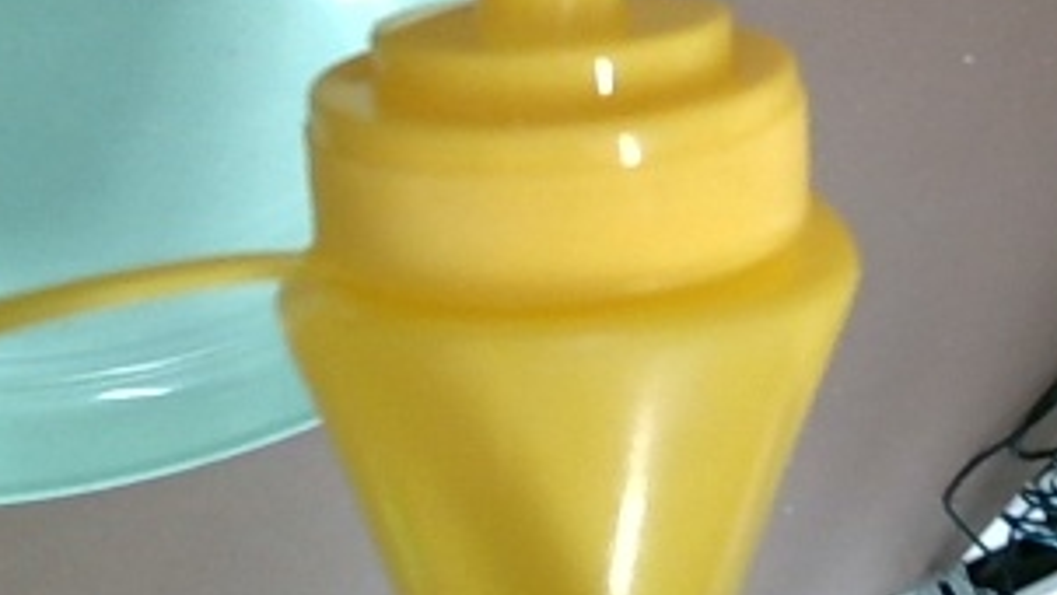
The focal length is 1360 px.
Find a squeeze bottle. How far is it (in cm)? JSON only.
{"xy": [565, 302], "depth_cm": 10.2}
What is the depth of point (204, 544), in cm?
42.7
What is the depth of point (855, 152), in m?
0.40
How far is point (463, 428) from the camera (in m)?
0.10
